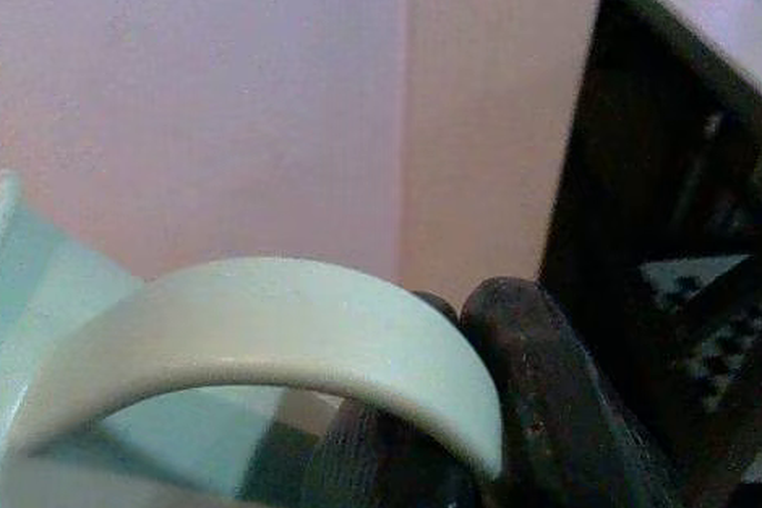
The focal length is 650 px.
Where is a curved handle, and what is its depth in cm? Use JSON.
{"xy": [252, 320], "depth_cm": 6.1}
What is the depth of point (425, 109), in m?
0.39
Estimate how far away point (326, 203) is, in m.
0.43
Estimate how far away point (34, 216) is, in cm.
8.3
